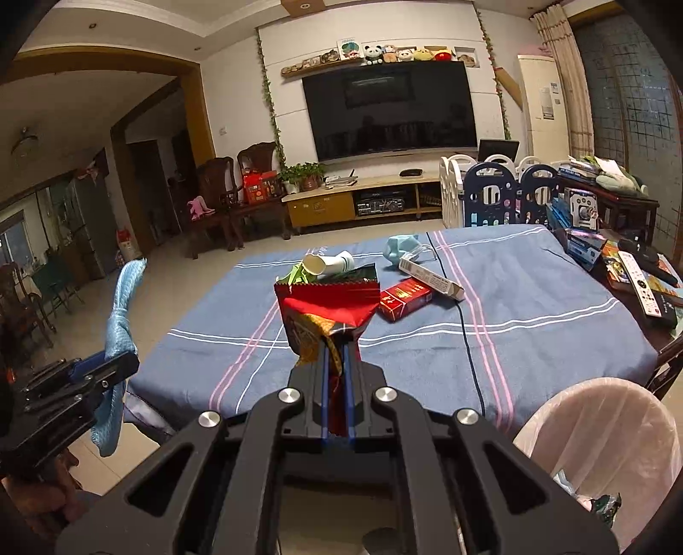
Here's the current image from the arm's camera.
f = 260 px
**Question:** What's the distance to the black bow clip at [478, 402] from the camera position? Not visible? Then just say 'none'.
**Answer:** none

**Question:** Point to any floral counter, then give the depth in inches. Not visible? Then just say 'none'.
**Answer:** none

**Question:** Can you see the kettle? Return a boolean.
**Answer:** False

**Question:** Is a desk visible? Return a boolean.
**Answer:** True

